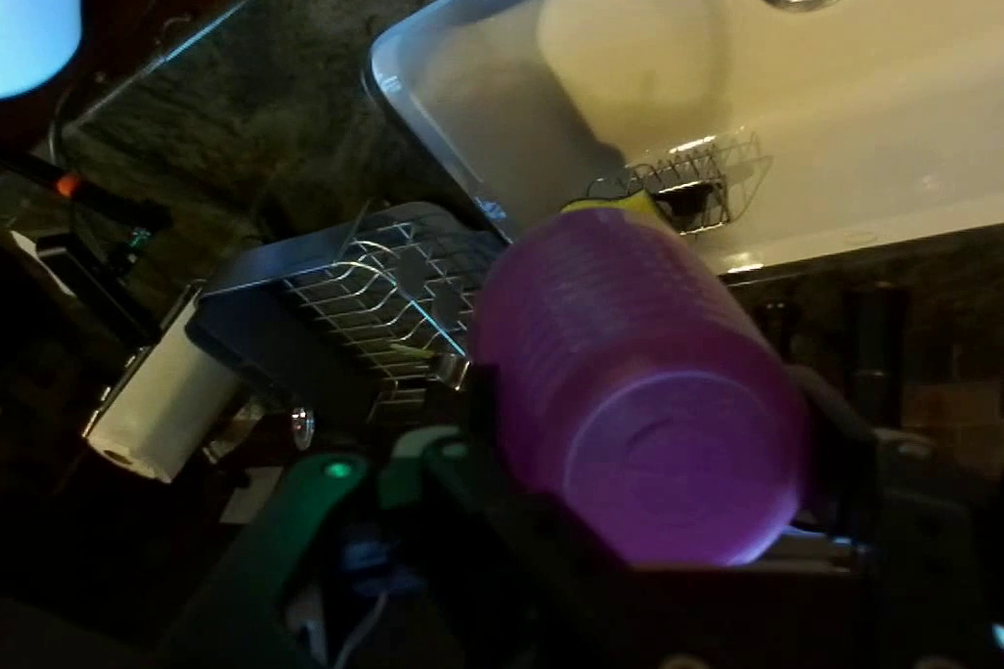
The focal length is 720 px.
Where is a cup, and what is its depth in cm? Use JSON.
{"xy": [617, 300], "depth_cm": 14.7}
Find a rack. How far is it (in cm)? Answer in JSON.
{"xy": [294, 260], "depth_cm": 84.5}
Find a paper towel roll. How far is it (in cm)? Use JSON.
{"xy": [161, 398], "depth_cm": 107.5}
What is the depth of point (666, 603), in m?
0.08
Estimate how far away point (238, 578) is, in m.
0.09
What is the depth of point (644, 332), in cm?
13.6
